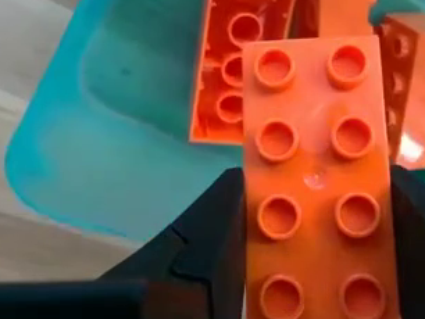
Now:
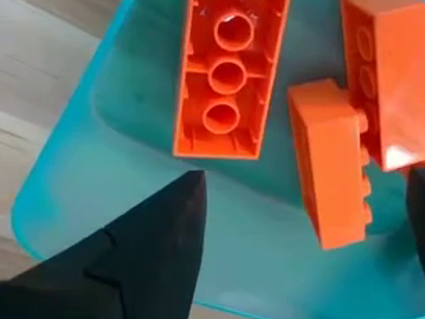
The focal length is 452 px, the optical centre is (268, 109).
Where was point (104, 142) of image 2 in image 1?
[93, 116]
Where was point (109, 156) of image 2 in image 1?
[97, 129]
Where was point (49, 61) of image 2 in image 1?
[39, 39]
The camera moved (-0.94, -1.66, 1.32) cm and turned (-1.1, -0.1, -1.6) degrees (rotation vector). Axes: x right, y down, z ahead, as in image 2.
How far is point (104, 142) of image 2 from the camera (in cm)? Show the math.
Same point in image 1: (93, 116)
Lens distortion: small
Corrected for the turn = (93, 116) rotated by (1.1, 0.1, 1.6) degrees = (94, 102)
Disparity in y = 102 − 142 = -40 px
Pixels from centre = 102 − 109 = -7 px
Depth = (focal length × move down − pixels from centre × move ahead) ÷ disparity = (452 × (-1.66) − (-7) × 1.32) ÷ (-40) = (-750.32 − (-9.24)) ÷ (-40) = -741.08 ÷ (-40) = 18.5 cm
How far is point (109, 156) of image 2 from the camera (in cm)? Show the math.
Same point in image 1: (97, 129)
Lens distortion: small
Corrected for the turn = (97, 129) rotated by (1.1, 0.1, 1.6) degrees = (98, 116)
Disparity in y = 116 − 156 = -40 px
Pixels from centre = 116 − 109 = 7 px
Depth = (focal length × move down − pixels from centre × move ahead) ÷ disparity = (452 × (-1.66) − 7 × 1.32) ÷ (-40) = (-750.32 − 9.24) ÷ (-40) = -759.56 ÷ (-40) = 19.0 cm
